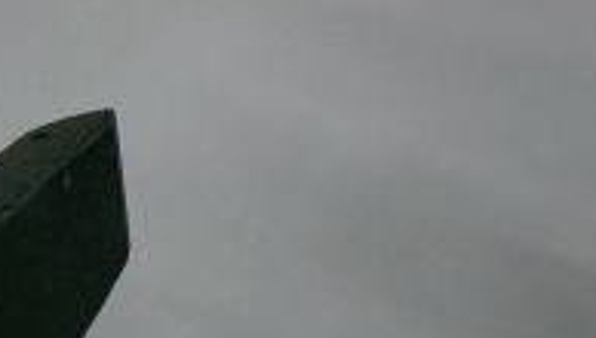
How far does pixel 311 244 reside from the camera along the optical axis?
0.138 m

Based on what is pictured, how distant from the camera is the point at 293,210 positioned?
142mm

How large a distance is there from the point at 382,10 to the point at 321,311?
0.243 feet

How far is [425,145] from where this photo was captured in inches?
5.68

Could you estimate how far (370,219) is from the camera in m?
0.139

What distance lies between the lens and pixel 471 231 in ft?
0.443

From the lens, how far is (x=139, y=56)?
164mm

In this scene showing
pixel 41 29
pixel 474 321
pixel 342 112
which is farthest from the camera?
pixel 41 29

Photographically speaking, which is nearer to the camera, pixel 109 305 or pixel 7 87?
pixel 109 305

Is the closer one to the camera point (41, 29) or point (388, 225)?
point (388, 225)

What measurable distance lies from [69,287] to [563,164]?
102 millimetres

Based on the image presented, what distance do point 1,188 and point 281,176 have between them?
78 mm

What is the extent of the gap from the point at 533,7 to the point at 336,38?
4.9 cm

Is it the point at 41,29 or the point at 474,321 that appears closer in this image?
the point at 474,321

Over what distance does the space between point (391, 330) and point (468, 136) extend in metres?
0.045

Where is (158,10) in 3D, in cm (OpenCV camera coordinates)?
(-3.5, -4.0, 17.0)

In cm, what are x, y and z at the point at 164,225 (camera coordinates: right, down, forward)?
(-2.7, 1.1, 14.4)

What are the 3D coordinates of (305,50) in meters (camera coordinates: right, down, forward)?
(0.002, -0.028, 0.159)

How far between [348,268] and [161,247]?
3.9cm

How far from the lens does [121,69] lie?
163 mm

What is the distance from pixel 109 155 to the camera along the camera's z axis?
3.44 inches

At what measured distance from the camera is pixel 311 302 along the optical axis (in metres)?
0.133

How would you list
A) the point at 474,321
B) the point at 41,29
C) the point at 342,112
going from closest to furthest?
the point at 474,321 < the point at 342,112 < the point at 41,29
